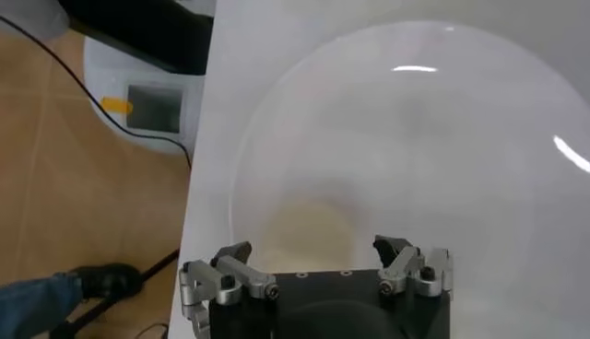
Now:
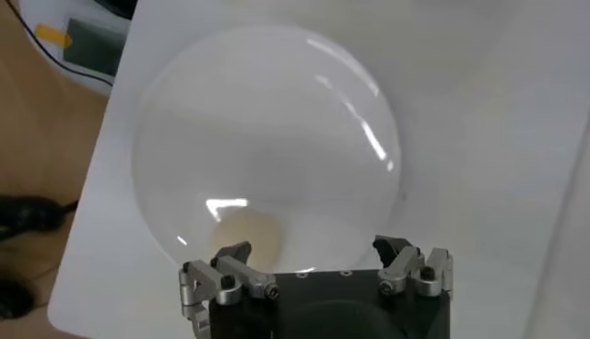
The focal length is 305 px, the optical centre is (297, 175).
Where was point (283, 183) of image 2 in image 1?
[434, 234]
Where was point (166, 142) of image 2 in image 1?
[272, 203]
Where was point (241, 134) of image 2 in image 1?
[366, 176]
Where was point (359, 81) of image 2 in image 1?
[520, 76]
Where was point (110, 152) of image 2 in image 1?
[204, 226]
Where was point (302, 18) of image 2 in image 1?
[416, 13]
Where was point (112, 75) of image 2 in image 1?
[175, 132]
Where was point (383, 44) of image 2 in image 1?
[536, 20]
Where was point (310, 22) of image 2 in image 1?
[427, 16]
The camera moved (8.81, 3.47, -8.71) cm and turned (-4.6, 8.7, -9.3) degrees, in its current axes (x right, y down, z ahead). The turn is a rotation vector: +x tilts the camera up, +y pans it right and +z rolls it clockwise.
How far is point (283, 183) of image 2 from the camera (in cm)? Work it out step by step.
Match in image 1: (434, 234)
Lens distortion: small
With the camera's turn undone = (434, 234) rotated by (4.6, -8.7, 9.3) degrees = (372, 223)
Disparity in x = 372 − 283 = 89 px
Pixels from centre = 372 − 297 = 75 px
Depth = (focal length × move right − pixels from centre × move ahead) / disparity = (305 × 8.81 − 75 × (-8.71)) / 89 = (2687.05 − (-653.25)) / 89 = 3340.3 / 89 = 37.5 cm
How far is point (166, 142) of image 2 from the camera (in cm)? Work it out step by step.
Match in image 1: (272, 203)
Lens distortion: small
With the camera's turn undone = (272, 203) rotated by (4.6, -8.7, 9.3) degrees = (222, 171)
Disparity in x = 222 − 166 = 56 px
Pixels from centre = 222 − 297 = -75 px
Depth = (focal length × move right − pixels from centre × move ahead) / disparity = (305 × 8.81 − (-75) × (-8.71)) / 56 = (2687.05 − 653.25) / 56 = 2033.8 / 56 = 36.3 cm
